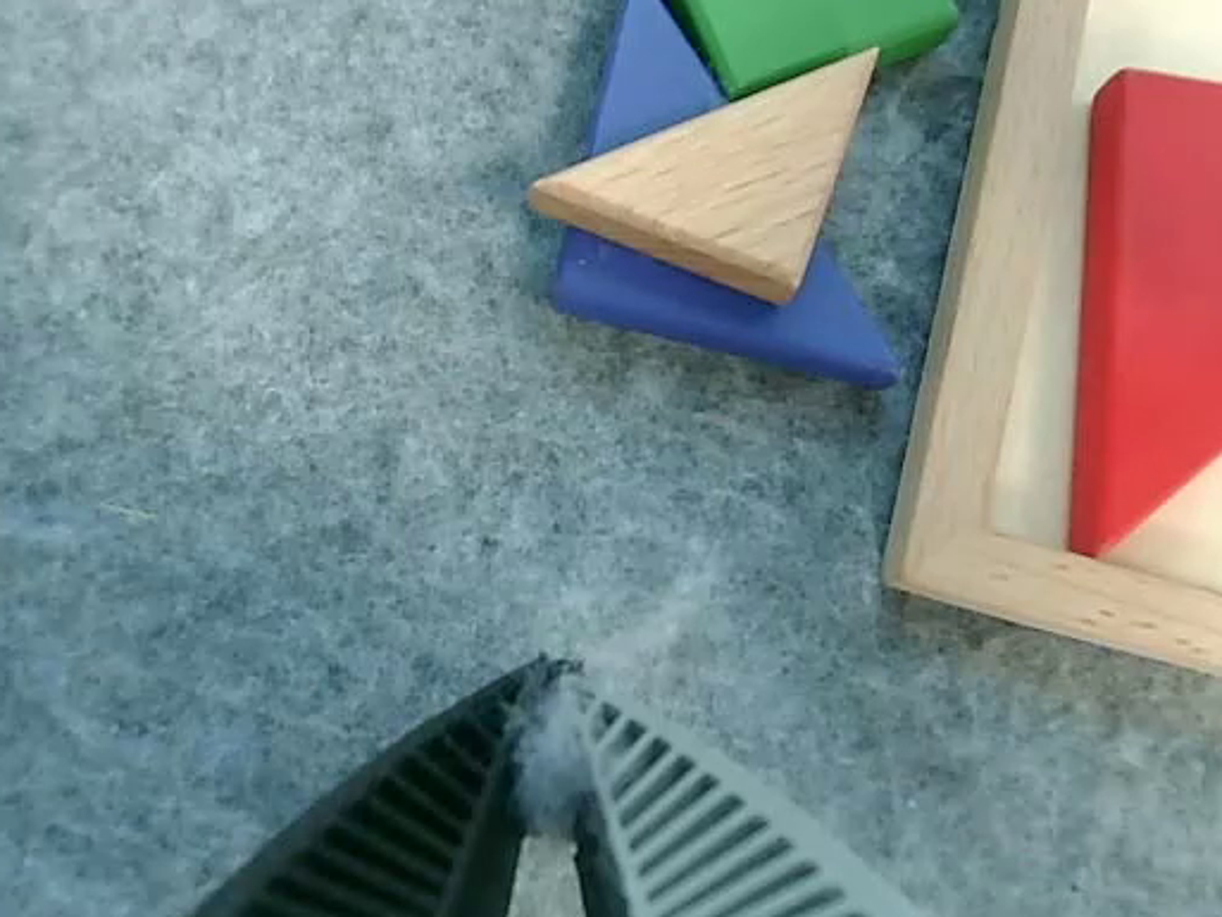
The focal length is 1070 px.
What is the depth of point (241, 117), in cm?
14.6
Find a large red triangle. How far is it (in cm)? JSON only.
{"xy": [1187, 287], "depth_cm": 14.4}
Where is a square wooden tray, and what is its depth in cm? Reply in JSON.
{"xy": [970, 408], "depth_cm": 14.0}
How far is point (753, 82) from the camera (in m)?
0.14
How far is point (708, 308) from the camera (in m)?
0.14
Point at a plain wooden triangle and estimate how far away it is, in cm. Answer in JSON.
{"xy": [722, 179], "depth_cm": 13.2}
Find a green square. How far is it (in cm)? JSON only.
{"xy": [803, 5], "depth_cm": 14.6}
